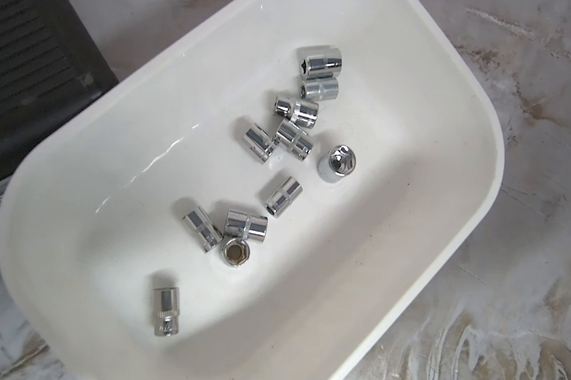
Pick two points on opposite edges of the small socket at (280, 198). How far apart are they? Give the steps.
Actual span ≈ 2.7 cm
Opposite edges: (269, 211), (298, 181)
Apparent span = √((298 − 269)² + (211 − 181)²) = 42 px
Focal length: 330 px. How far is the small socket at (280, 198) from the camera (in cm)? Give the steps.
Depth = focal length × actual span ÷ apparent span = 330 × 2.7 ÷ 42 = 21.2 cm
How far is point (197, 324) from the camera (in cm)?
20.7
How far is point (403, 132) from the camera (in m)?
0.24
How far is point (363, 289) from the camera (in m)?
0.20
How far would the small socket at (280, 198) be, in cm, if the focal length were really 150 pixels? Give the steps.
Depth = focal length × actual span ÷ apparent span = 150 × 2.7 ÷ 42 = 9.6 cm
